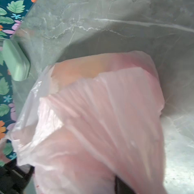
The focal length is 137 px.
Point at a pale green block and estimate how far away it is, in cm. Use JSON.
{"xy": [15, 61], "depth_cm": 45.3}
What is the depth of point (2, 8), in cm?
48.2
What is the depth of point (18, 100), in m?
0.58
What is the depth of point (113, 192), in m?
0.07
